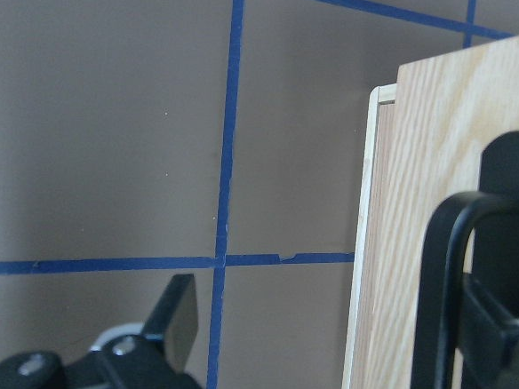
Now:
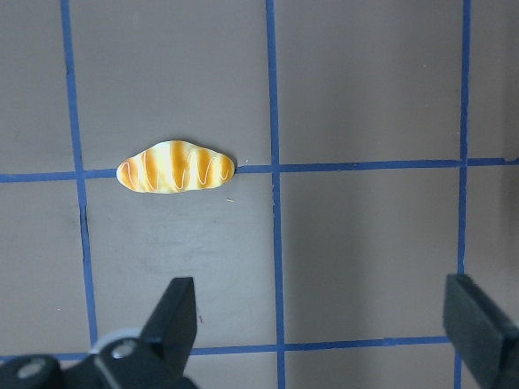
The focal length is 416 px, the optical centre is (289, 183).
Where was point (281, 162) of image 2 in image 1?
out of view
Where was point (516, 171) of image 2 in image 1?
[296, 274]
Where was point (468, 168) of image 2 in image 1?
[227, 269]
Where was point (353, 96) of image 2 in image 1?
[35, 149]
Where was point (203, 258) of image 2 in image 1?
out of view
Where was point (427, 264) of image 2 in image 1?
out of view
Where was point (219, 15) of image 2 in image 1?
out of view
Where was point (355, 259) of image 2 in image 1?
out of view
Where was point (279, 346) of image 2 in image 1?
out of view
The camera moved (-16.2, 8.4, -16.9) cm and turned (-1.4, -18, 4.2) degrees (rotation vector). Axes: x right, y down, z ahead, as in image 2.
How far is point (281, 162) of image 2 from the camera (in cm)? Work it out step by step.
Same point in image 1: out of view, so can't triangulate
Depth ≈ 51.6 cm
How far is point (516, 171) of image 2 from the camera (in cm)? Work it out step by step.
Same point in image 1: (296, 274)
Lens distortion: small
With the camera's turn undone = (296, 274) rotated by (1.4, 18, -4.2) degrees = (438, 263)
Disparity in y = 263 - 171 = 92 px
Pixels from centre = 263 - 183 = 80 px
Depth = (focal length · move down - pixels from centre · move ahead) / disparity = (416 · 8.4 - 80 · (-16.9)) / 92 = (3494.4 - (-1352)) / 92 = 4846.4 / 92 = 52.7 cm
